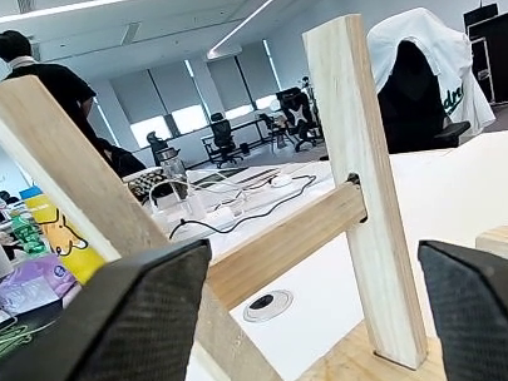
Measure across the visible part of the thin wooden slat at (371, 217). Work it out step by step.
Physical size: about 20.9 cm
Endpoints: (331, 22), (401, 363)
Apparent size = sqrt((401 - 331)^2 + (363 - 22)^2) = 348 px
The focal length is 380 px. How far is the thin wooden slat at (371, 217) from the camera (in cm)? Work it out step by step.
Distance = focal length * physical size / apparent size = 380 * 20.9 / 348 = 22.8 cm
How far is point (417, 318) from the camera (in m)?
0.237
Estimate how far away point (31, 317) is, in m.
0.671
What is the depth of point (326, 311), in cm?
37.9
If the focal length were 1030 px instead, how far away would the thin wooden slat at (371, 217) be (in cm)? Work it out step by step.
Distance = focal length * physical size / apparent size = 1030 * 20.9 / 348 = 61.9 cm
